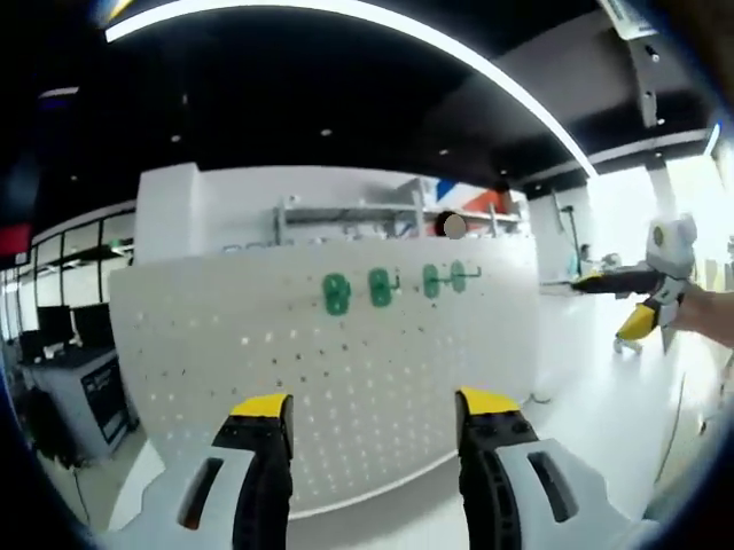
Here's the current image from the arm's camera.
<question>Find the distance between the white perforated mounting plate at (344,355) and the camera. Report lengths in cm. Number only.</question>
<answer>25.9</answer>
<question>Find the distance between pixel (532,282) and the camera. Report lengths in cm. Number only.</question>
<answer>43.6</answer>
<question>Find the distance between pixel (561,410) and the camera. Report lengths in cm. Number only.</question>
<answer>34.0</answer>
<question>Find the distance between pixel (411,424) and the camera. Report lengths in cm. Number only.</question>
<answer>29.4</answer>
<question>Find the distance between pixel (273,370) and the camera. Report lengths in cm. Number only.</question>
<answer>22.5</answer>
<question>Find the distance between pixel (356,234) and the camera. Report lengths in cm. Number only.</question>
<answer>293.7</answer>
